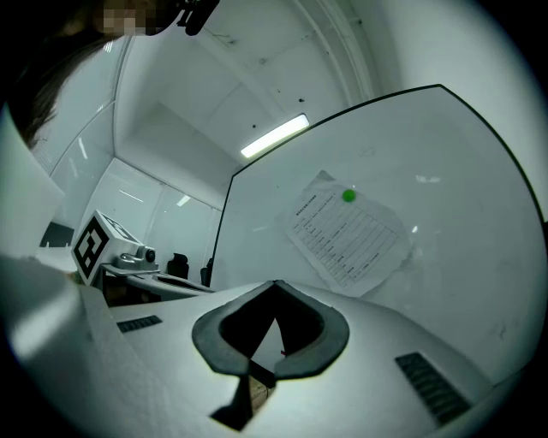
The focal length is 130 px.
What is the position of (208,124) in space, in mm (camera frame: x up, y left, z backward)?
(2076, 1485, -2313)

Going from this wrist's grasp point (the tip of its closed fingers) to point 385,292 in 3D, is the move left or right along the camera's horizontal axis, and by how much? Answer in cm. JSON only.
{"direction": "right", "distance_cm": 21.3}

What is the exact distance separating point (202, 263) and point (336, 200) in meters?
2.98

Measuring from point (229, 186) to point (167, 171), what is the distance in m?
2.49

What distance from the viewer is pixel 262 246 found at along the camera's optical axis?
43.8cm

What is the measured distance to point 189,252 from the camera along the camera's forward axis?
2.35 m

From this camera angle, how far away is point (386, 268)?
19.4cm

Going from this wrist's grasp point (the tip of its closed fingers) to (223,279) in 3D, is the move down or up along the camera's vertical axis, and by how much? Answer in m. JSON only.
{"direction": "down", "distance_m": 0.221}

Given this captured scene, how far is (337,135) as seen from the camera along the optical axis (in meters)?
0.39

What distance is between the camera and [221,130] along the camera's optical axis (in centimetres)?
247.2

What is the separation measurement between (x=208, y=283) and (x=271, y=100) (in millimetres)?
2668

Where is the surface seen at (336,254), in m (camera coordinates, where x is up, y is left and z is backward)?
(-0.083, -0.139, -0.272)

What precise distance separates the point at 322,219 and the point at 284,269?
0.17 meters

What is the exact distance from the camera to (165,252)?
195.5 centimetres

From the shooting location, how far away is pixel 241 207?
0.63m

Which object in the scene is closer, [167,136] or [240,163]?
[167,136]

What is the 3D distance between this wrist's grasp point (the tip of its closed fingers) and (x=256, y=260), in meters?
0.35

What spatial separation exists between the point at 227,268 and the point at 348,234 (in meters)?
0.50

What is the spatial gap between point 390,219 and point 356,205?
0.275 ft

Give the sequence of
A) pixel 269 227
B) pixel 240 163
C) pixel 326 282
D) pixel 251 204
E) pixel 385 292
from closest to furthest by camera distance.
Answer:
pixel 385 292, pixel 326 282, pixel 269 227, pixel 251 204, pixel 240 163

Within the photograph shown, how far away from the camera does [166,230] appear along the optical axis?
207.4 centimetres

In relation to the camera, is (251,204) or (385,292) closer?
(385,292)

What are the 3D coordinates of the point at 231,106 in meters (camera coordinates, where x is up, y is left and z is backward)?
(2.150, 0.845, -1.966)

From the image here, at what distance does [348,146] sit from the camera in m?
0.35

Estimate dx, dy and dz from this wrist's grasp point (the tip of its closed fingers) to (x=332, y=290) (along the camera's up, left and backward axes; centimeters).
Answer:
(-10.5, -13.1, -14.0)

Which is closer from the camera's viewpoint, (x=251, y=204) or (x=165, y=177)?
(x=251, y=204)

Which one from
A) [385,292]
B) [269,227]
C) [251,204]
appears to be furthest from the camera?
[251,204]
